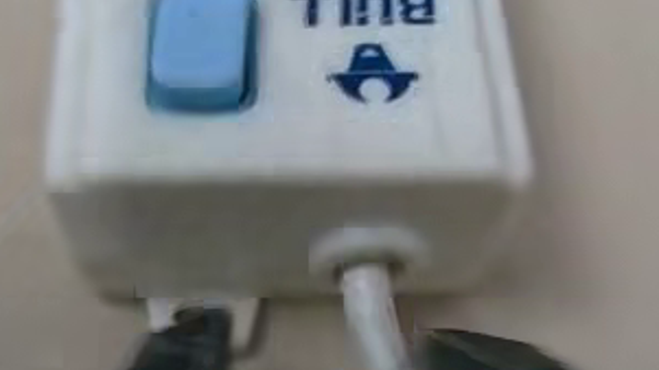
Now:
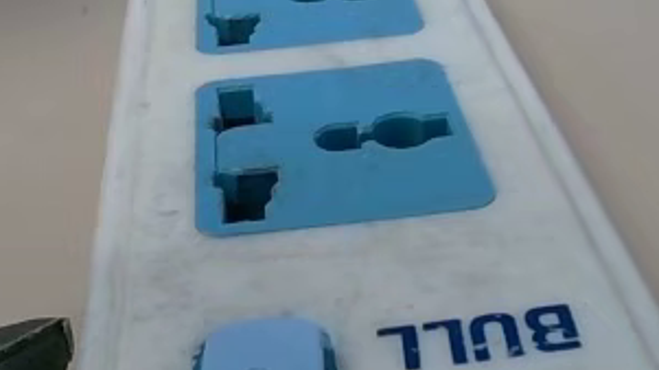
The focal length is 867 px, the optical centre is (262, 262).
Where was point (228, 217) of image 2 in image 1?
out of view
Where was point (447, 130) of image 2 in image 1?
out of view
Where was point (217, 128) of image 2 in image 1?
out of view
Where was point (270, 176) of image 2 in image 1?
out of view
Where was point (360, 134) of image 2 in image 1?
out of view
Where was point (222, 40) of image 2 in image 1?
out of view
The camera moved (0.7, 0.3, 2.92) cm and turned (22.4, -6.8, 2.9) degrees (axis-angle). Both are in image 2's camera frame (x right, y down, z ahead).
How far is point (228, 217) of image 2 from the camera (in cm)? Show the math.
Same point in image 1: out of view, so can't triangulate
Depth ≈ 9.8 cm
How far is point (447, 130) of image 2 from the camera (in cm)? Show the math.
Same point in image 1: out of view, so can't triangulate
Depth ≈ 10.4 cm
